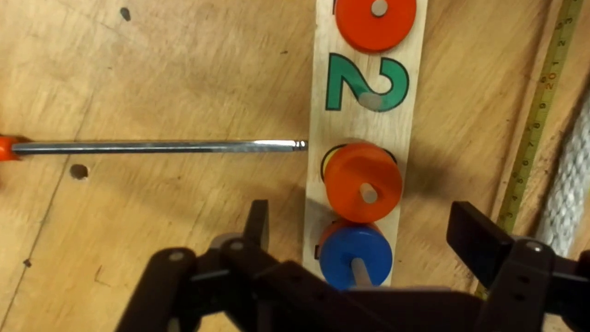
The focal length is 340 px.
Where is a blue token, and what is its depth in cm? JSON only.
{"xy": [345, 251], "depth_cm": 17.5}
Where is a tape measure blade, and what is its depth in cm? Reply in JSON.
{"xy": [530, 139], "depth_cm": 17.4}
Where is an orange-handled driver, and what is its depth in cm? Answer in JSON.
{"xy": [162, 147], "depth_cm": 17.9}
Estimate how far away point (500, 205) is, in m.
0.202
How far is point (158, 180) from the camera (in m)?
0.192
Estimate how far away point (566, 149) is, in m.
0.187
